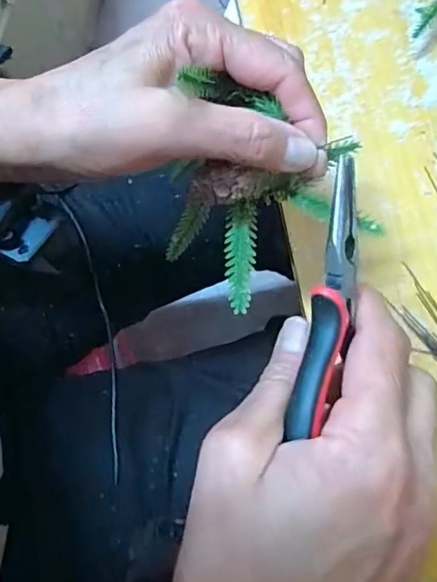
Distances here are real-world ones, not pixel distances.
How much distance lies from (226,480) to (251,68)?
0.14 metres

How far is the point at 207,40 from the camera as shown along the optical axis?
0.579 ft

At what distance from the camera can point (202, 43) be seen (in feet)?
0.58

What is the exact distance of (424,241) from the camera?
316 millimetres

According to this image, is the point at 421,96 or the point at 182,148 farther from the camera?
the point at 421,96

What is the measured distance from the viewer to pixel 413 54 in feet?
1.07

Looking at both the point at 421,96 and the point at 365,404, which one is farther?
the point at 421,96

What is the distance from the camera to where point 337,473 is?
16.1cm

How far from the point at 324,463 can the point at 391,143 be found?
23.1 centimetres

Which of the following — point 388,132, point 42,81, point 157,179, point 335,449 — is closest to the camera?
point 335,449

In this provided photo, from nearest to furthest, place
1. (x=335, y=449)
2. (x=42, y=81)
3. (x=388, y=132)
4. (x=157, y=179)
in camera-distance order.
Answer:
(x=335, y=449) → (x=42, y=81) → (x=388, y=132) → (x=157, y=179)

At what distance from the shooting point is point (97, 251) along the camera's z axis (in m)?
0.42

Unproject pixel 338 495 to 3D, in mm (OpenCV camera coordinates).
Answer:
(35, 58, 160)

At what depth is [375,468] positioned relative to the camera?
162 millimetres

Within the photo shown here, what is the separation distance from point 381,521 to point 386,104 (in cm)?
26.0

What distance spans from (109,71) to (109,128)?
2.2 cm

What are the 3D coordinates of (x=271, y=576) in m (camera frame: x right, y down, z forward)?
(0.015, 0.077, 0.156)

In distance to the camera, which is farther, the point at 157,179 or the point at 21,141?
the point at 157,179

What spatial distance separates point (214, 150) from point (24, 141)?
0.235ft

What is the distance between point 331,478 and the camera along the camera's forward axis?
0.529ft

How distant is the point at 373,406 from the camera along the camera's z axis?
169 millimetres

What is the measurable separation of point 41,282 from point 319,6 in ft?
0.97

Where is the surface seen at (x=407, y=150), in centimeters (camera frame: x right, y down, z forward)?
(12.4, -9.3, 32.1)
